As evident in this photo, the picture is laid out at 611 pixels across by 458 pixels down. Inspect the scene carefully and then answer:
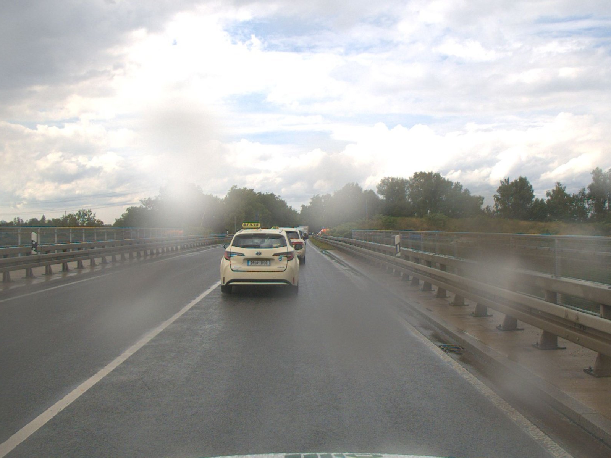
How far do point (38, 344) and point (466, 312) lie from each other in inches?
263

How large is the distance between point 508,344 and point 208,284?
1002 centimetres

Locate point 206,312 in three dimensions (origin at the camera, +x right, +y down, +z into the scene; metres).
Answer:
(-1.77, 1.42, 11.06)

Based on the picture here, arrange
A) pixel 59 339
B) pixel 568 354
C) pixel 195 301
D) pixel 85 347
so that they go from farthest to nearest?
pixel 195 301 > pixel 59 339 > pixel 85 347 > pixel 568 354

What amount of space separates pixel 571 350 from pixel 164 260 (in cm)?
2233

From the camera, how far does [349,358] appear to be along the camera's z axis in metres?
7.24

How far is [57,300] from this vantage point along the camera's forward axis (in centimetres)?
1238

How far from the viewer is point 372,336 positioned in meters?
8.58

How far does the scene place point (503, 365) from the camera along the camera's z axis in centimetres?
686

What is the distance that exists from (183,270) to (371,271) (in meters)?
6.52

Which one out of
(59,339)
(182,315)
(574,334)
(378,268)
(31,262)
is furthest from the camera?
(378,268)

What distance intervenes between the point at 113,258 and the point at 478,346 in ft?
64.1

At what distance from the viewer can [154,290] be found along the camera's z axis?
14610mm

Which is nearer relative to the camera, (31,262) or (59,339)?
(59,339)

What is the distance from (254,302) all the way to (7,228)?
44.4 ft

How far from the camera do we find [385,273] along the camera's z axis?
62.3 ft

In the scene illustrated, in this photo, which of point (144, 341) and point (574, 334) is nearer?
point (574, 334)

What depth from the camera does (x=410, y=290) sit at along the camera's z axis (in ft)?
46.9

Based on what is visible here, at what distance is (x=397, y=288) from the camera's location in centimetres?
1477

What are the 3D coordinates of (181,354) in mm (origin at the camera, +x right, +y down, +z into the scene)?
(-1470, 1420, 7297)

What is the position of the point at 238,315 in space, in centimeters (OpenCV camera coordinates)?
(-117, 143, 1070)

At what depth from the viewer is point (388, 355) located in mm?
7473
